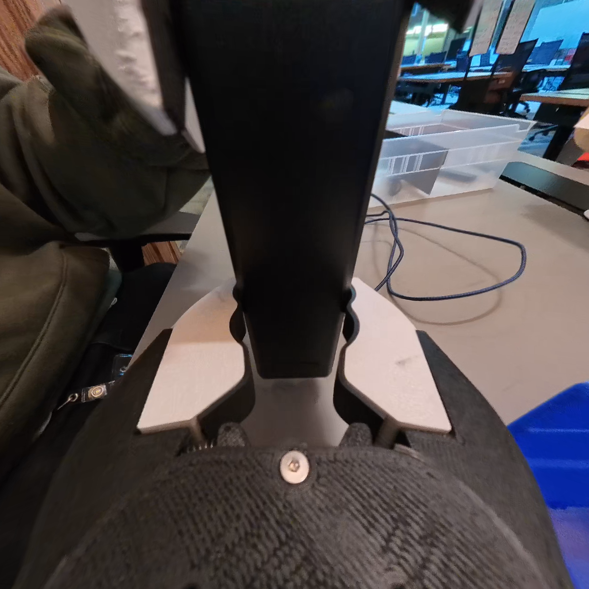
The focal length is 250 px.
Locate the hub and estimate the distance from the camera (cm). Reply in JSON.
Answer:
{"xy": [286, 191], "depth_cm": 7.5}

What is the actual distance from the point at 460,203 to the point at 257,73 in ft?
1.554

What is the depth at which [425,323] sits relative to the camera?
22.9 centimetres

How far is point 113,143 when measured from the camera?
21.5cm

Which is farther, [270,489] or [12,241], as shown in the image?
[12,241]

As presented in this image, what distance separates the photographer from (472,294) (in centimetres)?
24.7

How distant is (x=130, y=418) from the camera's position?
62 millimetres

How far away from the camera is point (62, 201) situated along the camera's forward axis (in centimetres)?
25.9

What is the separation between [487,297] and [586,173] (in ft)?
1.678

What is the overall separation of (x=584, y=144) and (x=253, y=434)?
1.669 ft

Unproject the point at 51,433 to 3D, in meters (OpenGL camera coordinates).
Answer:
(-0.194, -0.111, -0.198)

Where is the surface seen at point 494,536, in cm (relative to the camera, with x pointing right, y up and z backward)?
(3.4, -4.1, -4.2)

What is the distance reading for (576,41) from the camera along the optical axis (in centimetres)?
400.1

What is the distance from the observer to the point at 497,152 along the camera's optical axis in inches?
15.89

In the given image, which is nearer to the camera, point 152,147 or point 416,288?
point 152,147

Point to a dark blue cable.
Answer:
[461,293]

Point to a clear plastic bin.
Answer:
[446, 159]

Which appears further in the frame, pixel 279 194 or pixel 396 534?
pixel 279 194

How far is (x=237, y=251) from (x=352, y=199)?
43mm

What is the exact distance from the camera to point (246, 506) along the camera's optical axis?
45 millimetres
